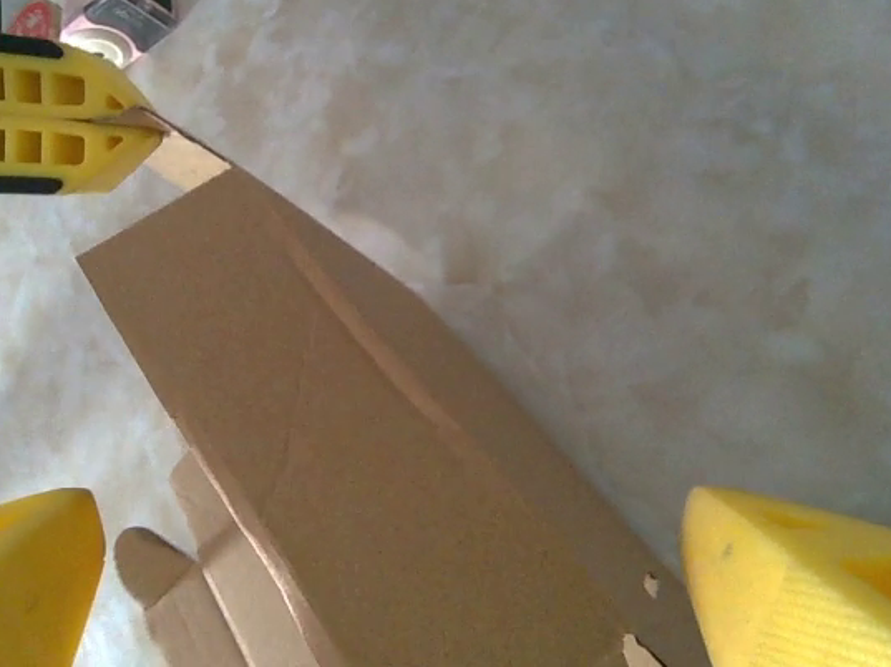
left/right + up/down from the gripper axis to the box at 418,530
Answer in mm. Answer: Right 6 mm and down 30 mm.
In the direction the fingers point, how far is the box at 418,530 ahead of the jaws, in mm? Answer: 26 mm.
